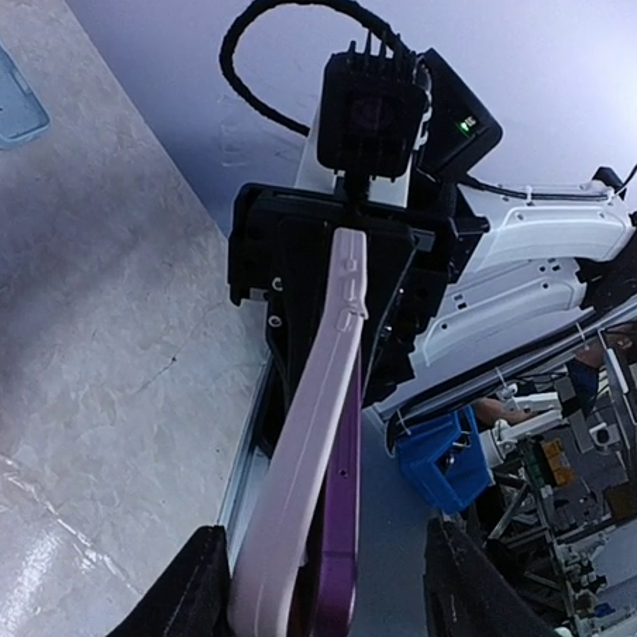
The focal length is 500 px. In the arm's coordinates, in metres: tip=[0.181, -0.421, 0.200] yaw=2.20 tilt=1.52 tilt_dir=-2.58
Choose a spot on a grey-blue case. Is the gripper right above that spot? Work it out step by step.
Grey-blue case: pixel (2, 102)
Where the gripper would land: (327, 546)
Gap right in the image ≈ -0.192 m
Gap up in the image ≈ 0.300 m
Image right, in the arm's axes = (cos(yaw), sin(yaw)) = (cos(2.20), sin(2.20)) = (-0.589, 0.808)
Image up, in the arm's axes = (-sin(yaw), cos(yaw)) = (-0.808, -0.589)
Move = gap right × image right + gap up × image up = -0.192 × (-0.589, 0.808) + 0.300 × (-0.808, -0.589) = (-0.129, -0.332) m
New position = tip + move = (0.181, -0.421) + (-0.129, -0.332) = (0.052, -0.753) m
Length of the move = √((-0.129)² + (-0.332)²) = 0.356 m
Lined up (within 0.02 m)? 0.356 ≥ 0.02, so no
